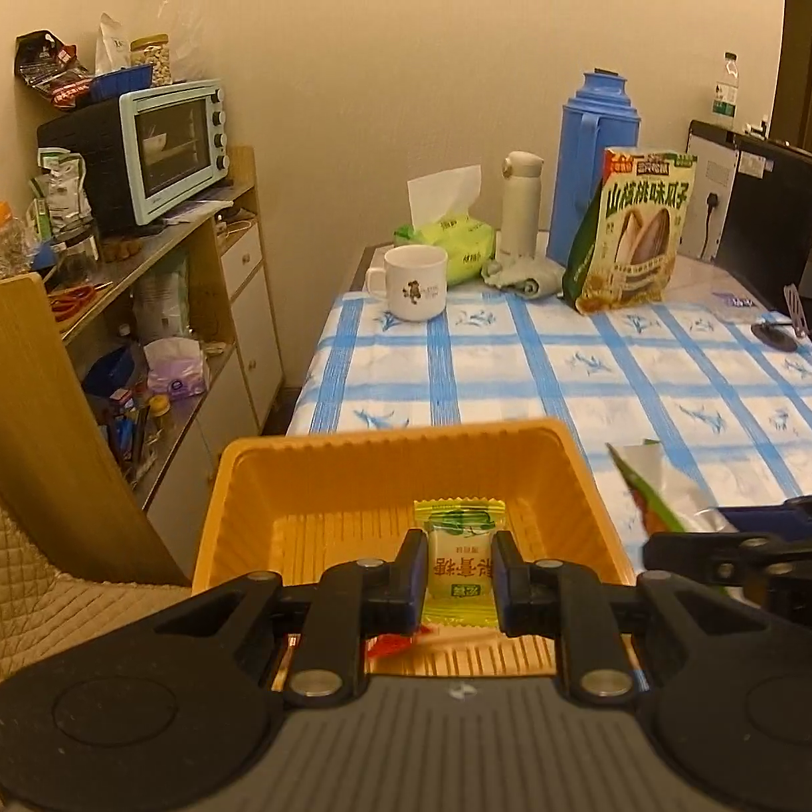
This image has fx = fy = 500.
toward the orange tray seen at (295,508), the camera-relative depth direction for the white mug: closer
from the camera's view, the orange tray seen at (295,508) is, relative to the white flask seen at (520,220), on the left.
The white flask is the target; the vertical direction the orange tray seen at (295,508) needs to travel in the image is up.
Sliding the white mug over to the orange tray seen at (295,508) would move it in the image in this vertical direction: down.
